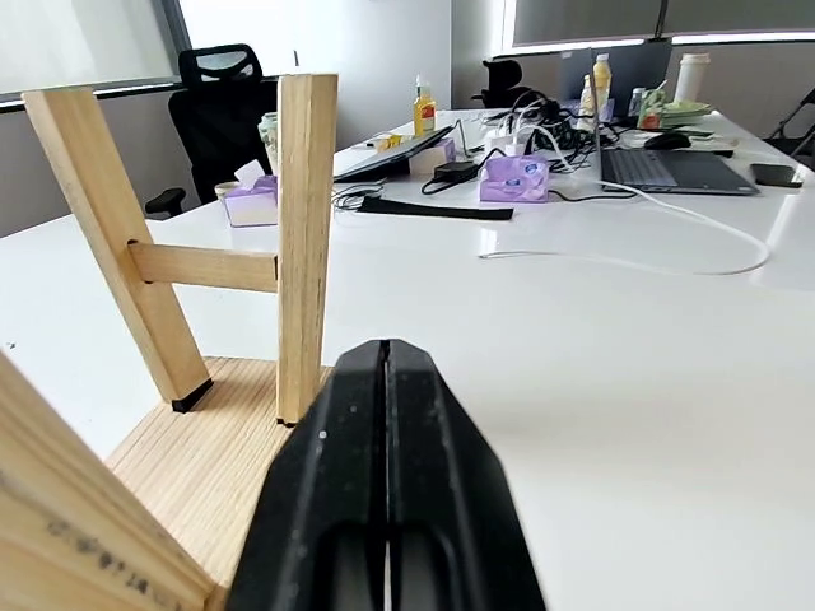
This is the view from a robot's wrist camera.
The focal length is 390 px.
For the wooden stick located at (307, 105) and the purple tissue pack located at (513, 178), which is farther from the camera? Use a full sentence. Of the two, the wooden stick located at (307, 105) and the purple tissue pack located at (513, 178), the farther is the purple tissue pack.
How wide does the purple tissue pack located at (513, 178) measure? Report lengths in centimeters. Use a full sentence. The true width of the purple tissue pack located at (513, 178) is 11.5 cm.
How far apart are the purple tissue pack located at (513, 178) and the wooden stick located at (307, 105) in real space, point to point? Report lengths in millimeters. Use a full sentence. The segment joining the purple tissue pack located at (513, 178) and the wooden stick located at (307, 105) has a length of 628 mm.
